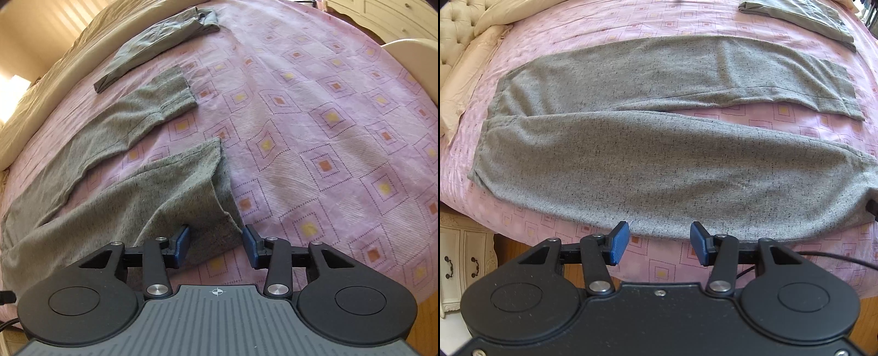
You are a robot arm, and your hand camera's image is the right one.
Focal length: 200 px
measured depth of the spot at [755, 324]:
1.7 inches
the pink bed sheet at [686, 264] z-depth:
9.7 inches
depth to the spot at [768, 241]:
3.6 inches
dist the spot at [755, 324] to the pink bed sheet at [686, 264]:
8.5 inches
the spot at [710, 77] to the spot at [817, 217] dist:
10.2 inches
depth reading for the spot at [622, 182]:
11.0 inches
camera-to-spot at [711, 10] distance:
13.4 inches
